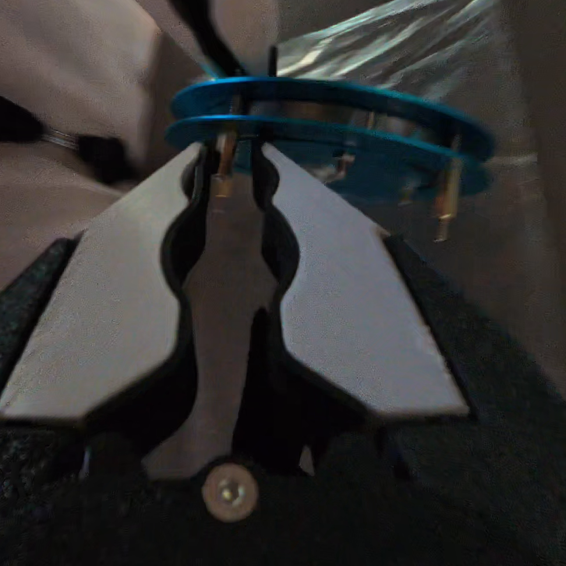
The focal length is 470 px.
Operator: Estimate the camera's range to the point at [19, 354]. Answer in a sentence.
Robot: The z-distance from the camera to the point at [19, 354] is 0.071 m.
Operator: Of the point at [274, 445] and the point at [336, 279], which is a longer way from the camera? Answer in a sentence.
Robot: Checking the point at [274, 445] against the point at [336, 279], the farther from the camera turns out to be the point at [274, 445].
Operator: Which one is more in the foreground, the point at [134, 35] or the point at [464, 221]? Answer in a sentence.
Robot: Of the point at [134, 35] and the point at [464, 221], the one in front from the camera's view is the point at [464, 221].
